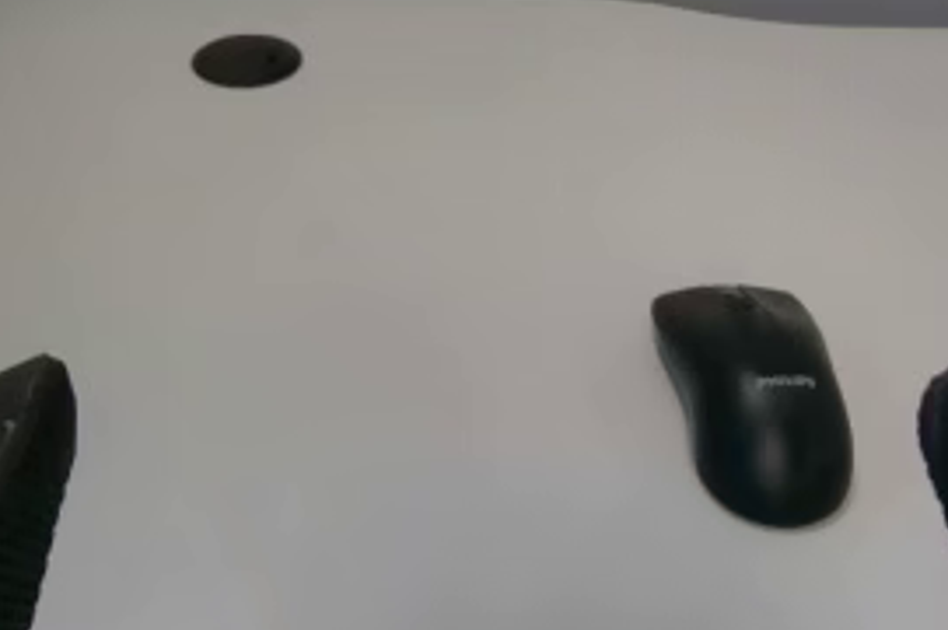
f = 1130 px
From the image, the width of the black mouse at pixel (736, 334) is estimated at 51 mm.
